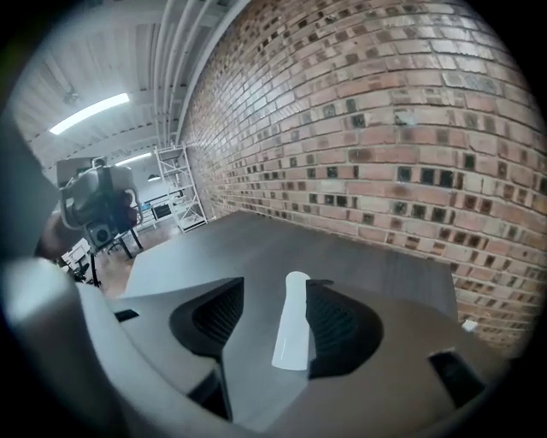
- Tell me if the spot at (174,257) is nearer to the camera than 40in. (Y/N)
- Y
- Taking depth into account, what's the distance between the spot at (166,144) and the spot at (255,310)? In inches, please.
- 197.9in
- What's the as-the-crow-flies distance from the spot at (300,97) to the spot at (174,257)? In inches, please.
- 36.8in
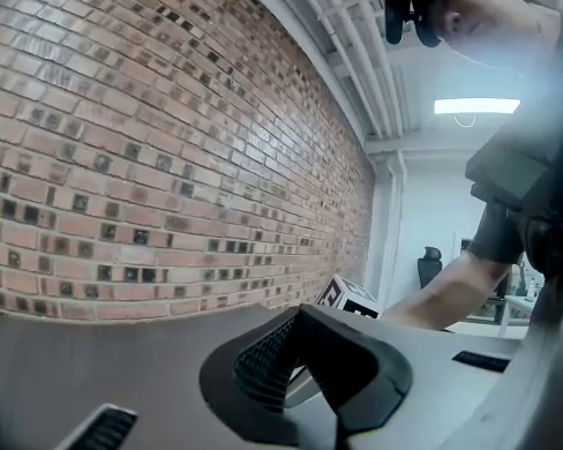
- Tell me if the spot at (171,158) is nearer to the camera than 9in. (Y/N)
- N
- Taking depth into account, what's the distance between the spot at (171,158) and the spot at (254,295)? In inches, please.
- 27.5in
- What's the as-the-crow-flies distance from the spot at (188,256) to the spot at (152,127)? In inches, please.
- 17.9in
